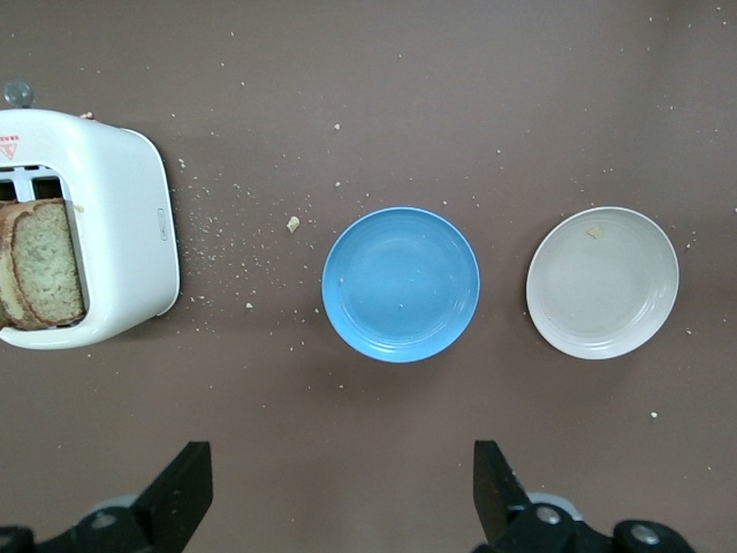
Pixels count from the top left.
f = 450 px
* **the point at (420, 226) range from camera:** 557 mm
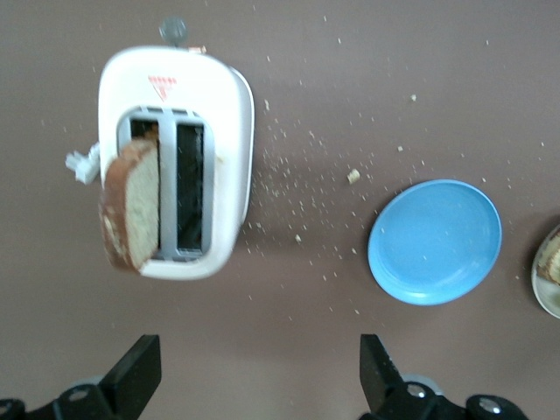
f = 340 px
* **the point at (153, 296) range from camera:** 538 mm
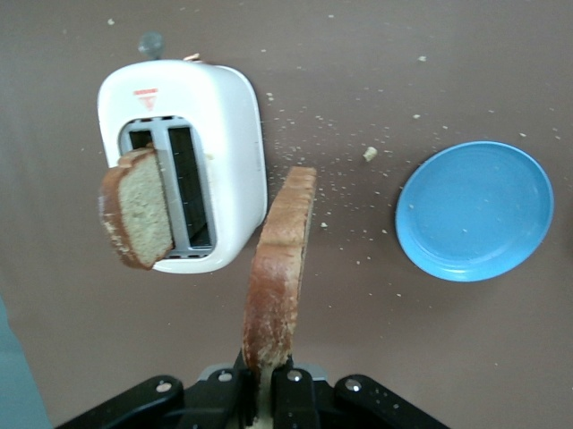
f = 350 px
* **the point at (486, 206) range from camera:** 471 mm
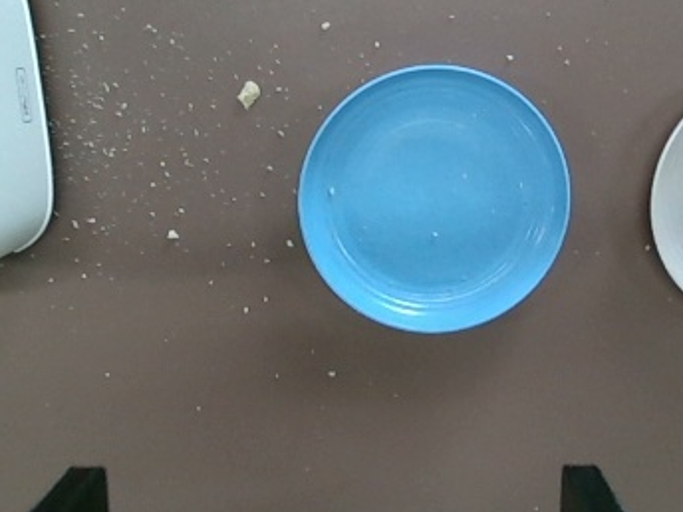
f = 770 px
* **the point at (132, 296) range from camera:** 607 mm
